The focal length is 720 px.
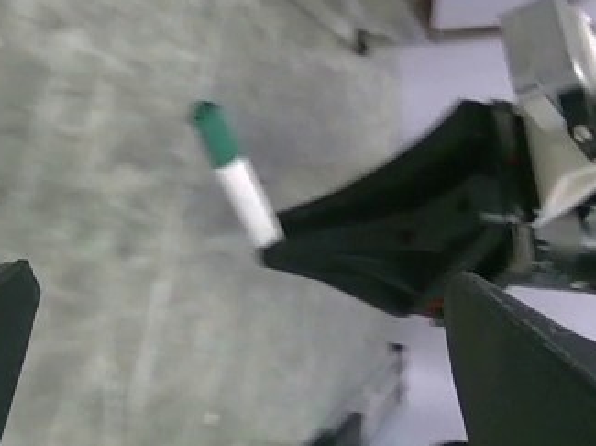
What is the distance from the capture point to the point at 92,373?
295 millimetres

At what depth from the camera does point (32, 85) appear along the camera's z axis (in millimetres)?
252

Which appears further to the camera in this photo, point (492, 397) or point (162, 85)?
point (162, 85)

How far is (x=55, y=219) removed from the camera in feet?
0.88

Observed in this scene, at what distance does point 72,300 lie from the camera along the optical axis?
280 mm

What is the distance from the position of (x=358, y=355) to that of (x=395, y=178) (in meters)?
0.38

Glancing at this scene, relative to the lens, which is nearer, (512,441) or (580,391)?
(580,391)

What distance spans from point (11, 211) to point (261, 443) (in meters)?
0.28

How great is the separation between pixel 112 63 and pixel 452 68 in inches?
22.15

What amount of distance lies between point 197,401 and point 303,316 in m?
0.16

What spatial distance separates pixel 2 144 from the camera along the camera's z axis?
0.24 meters

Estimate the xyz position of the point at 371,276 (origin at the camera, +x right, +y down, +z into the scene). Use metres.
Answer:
(0.034, 0.025, 0.345)

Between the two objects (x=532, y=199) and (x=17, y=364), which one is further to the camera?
(x=532, y=199)

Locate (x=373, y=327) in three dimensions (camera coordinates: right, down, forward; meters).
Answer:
(0.074, 0.103, 0.721)

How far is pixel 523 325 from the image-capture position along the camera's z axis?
0.364 ft

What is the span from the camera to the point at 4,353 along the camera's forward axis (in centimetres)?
13.3

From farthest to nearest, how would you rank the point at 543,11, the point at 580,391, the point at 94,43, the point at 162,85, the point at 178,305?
1. the point at 178,305
2. the point at 162,85
3. the point at 94,43
4. the point at 543,11
5. the point at 580,391

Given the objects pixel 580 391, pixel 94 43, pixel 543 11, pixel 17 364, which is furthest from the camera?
pixel 94 43

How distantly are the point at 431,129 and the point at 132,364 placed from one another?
0.557 feet

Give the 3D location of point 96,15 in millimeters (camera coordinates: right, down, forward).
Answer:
(-81, -84, 283)

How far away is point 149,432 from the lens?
0.34 metres

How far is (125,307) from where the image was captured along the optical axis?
315mm

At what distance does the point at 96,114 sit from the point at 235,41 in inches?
5.42
